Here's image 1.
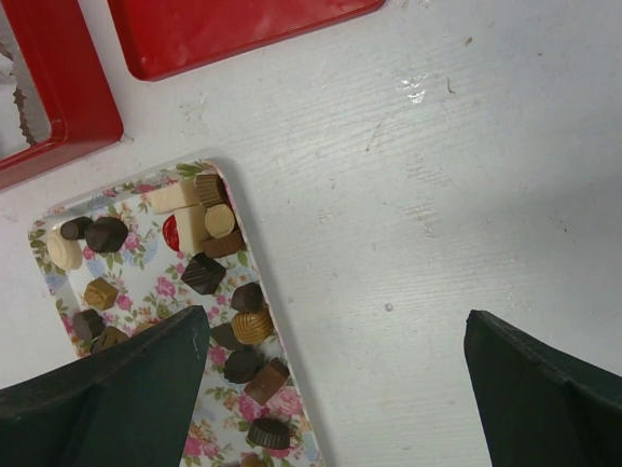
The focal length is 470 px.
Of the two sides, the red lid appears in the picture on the left.
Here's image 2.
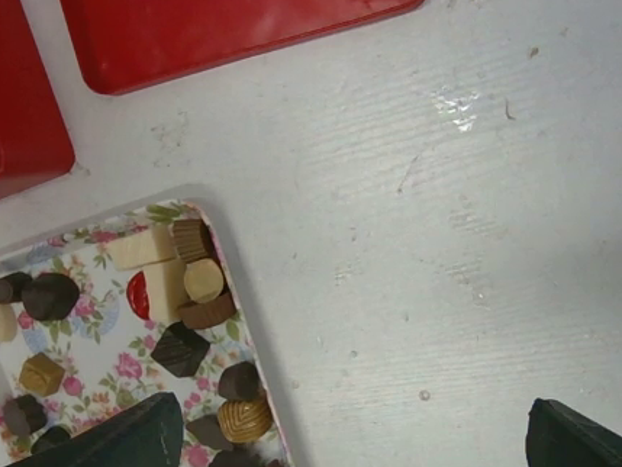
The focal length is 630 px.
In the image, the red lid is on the left.
